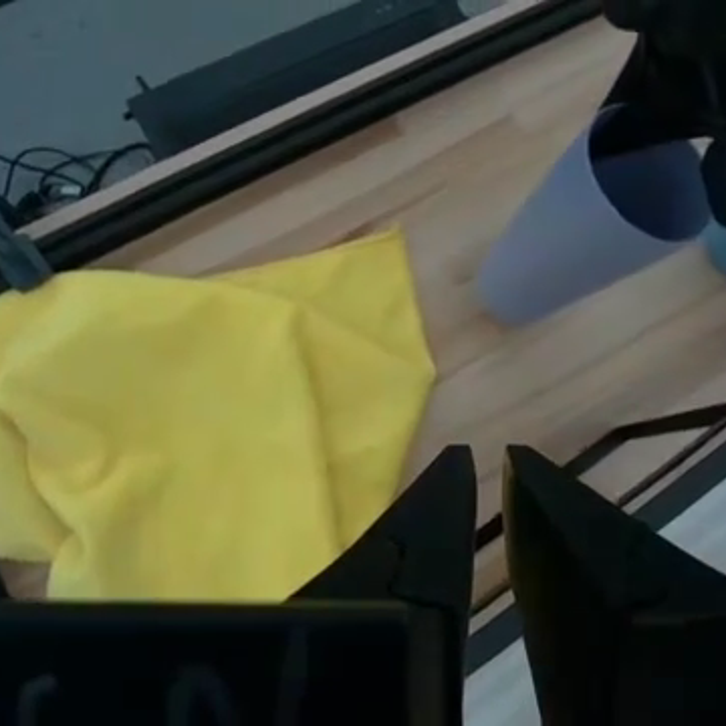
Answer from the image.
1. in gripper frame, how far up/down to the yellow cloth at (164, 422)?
down 4.2 in
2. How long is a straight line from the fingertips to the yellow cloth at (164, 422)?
roughly 13.0 in
